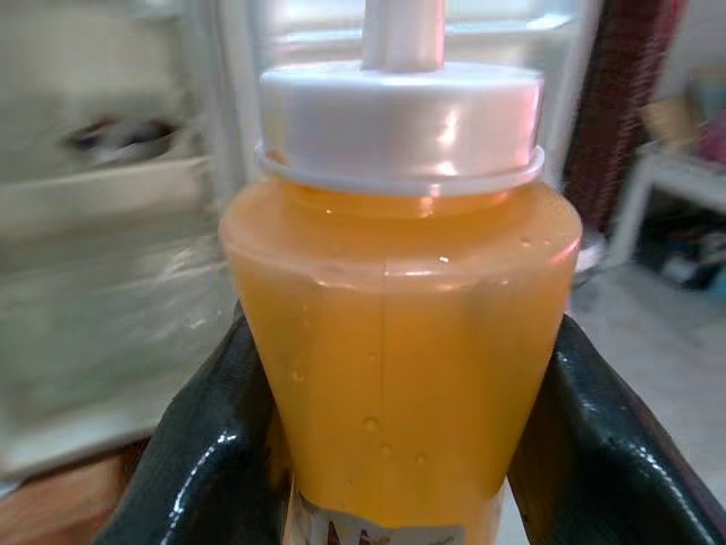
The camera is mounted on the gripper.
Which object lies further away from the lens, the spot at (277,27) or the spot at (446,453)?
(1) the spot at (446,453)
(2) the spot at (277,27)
2
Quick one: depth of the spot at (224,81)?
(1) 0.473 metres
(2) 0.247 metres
1
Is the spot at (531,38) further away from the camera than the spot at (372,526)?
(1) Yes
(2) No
1
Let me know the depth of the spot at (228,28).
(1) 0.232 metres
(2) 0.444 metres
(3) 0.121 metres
2
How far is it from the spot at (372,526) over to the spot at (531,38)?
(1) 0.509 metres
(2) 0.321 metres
1
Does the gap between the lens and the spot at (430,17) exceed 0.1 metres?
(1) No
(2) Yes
1
